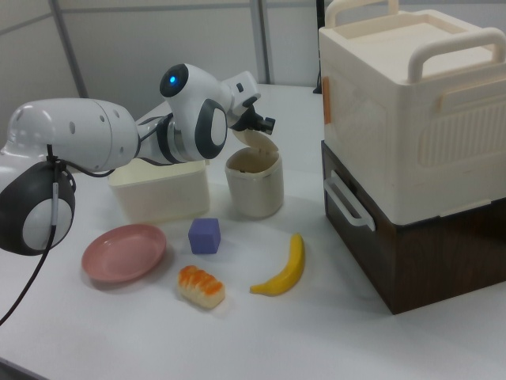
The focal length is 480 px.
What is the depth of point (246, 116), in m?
1.032
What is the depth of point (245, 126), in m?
1.051
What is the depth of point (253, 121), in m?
1.057
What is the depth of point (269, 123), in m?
1.076
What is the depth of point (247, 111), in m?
1.032
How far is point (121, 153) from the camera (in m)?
0.707
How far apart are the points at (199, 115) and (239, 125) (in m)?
0.167
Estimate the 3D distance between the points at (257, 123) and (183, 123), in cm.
23.1
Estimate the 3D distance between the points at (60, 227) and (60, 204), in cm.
2.9
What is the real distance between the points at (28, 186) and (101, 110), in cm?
17.2
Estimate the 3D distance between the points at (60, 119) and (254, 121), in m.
0.506
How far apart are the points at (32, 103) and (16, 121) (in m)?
0.032
